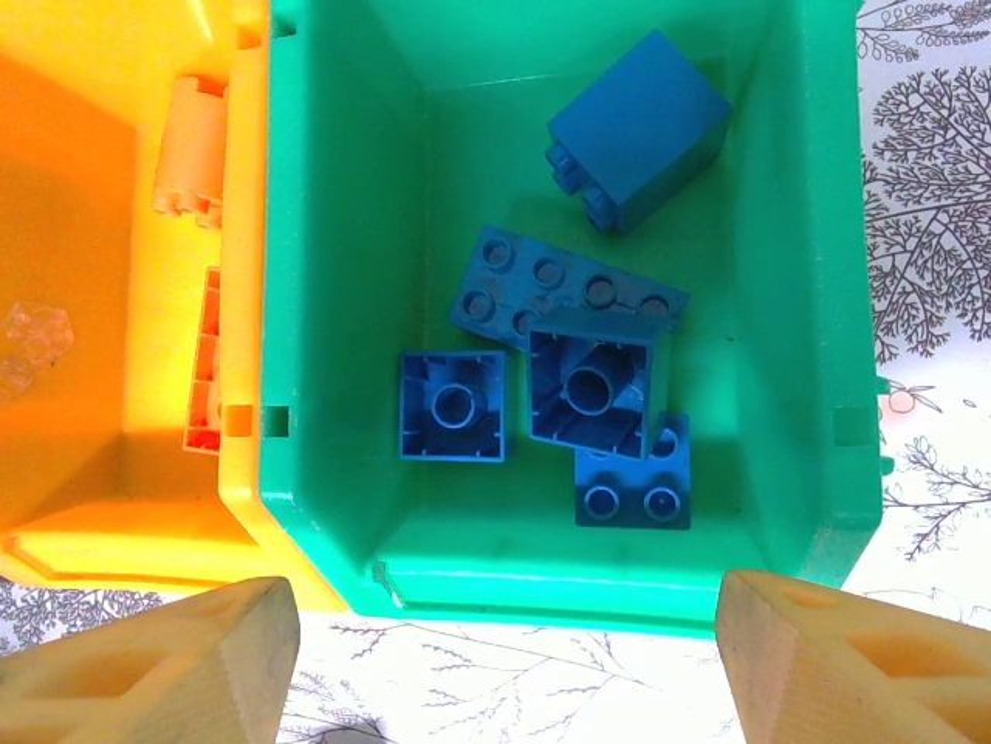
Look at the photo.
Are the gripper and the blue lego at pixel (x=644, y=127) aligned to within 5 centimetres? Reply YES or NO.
NO
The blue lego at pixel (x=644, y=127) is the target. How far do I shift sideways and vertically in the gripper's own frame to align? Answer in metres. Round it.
0.04 metres right and 0.06 metres up
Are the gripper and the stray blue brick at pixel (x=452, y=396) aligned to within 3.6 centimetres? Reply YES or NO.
YES
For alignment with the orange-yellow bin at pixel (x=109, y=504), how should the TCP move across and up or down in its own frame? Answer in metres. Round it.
0.14 metres left and 0.06 metres down
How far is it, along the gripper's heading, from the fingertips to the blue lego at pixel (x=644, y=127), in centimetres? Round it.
around 10 centimetres
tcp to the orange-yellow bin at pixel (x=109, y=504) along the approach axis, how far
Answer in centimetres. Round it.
around 10 centimetres
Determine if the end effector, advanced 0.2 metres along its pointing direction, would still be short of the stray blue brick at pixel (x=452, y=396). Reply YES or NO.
NO
